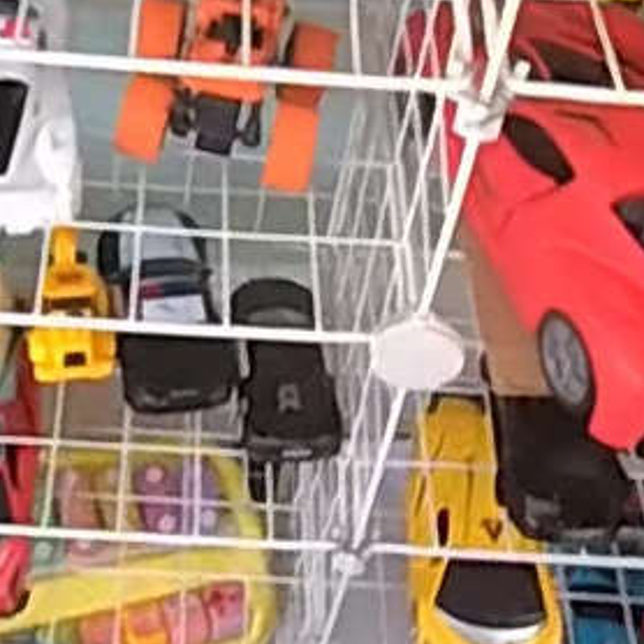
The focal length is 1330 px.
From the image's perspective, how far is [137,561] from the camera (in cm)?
85.8

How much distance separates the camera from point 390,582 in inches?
31.79

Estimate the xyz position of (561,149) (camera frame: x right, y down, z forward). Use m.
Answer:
(0.095, -0.069, 0.534)

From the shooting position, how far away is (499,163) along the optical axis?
0.55 meters

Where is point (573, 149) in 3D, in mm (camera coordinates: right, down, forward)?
(99, -69, 532)

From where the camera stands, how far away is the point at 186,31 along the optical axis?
0.58 meters

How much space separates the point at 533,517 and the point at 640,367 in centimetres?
19.1

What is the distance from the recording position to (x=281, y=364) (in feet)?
2.29

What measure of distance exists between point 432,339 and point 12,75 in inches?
8.15

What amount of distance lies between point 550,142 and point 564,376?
0.319 ft

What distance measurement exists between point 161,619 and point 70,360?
0.26 meters

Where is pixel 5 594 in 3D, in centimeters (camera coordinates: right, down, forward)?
(-17.9, 15.3, 75.0)

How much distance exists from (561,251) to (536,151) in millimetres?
55

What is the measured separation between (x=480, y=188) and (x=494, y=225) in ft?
0.06

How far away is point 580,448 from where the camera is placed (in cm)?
68.1

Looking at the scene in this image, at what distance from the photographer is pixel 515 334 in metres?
0.53

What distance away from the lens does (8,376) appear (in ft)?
2.25

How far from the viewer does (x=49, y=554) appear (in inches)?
34.15
